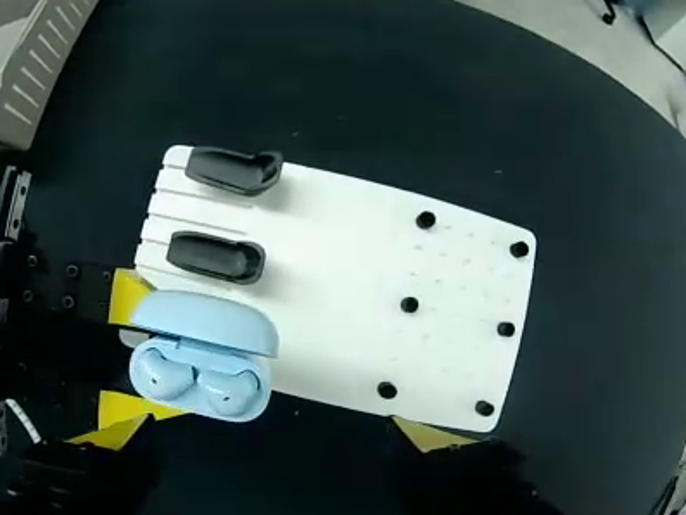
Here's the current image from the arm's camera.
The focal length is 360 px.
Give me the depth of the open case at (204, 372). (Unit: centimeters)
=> 10.7cm
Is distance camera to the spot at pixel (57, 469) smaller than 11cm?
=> yes
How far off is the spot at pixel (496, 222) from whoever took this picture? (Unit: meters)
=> 0.266m
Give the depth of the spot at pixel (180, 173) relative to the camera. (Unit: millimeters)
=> 250mm
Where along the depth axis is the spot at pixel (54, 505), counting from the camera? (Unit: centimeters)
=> 4.1cm
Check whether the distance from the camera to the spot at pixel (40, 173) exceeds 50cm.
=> no
